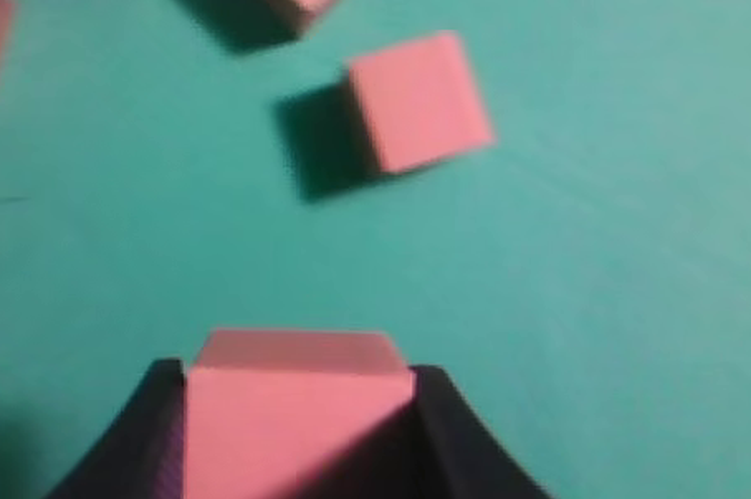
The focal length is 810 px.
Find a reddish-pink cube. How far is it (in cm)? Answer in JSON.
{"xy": [298, 425], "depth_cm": 10.1}
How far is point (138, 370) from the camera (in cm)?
22.7
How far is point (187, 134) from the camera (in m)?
0.23
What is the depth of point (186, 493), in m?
0.10
